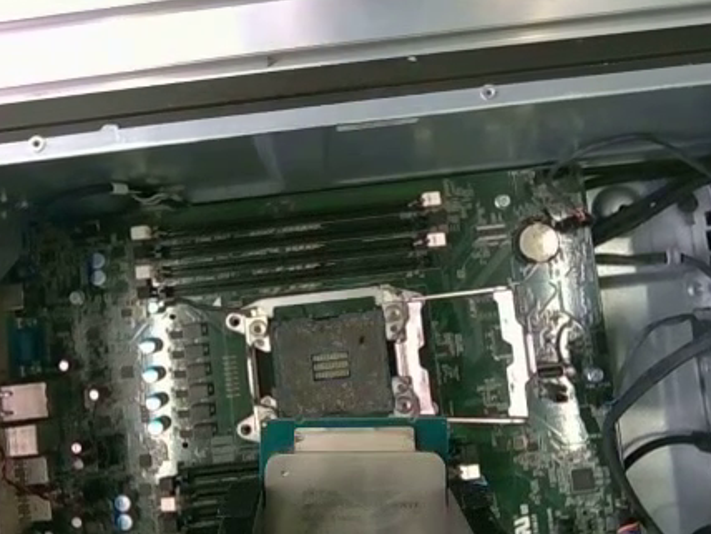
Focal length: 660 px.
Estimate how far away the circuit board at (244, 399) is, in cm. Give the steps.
True size ~ 28.4 cm
Endpoints: (50, 416), (606, 369)
Size in pixels = sqrt((606 - 50)**2 + (416 - 369)**2) = 558 px
Distance from the camera = focal length * true size / size in pixels = 660 * 28.4 / 558 = 33.6 cm
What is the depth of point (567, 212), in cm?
34.4
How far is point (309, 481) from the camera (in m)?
0.156
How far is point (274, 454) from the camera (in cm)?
15.6
